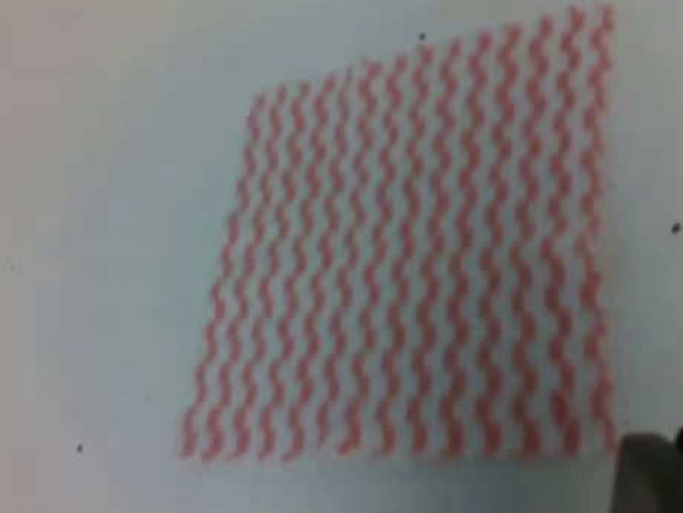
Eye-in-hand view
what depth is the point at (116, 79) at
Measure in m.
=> 0.562m.
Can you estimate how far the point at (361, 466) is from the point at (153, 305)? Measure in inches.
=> 6.2in.
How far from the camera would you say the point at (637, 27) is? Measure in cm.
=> 39.4cm.
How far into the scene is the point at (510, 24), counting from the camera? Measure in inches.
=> 16.9in.
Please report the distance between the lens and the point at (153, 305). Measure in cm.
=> 45.7cm.
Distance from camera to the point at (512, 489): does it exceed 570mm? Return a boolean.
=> False
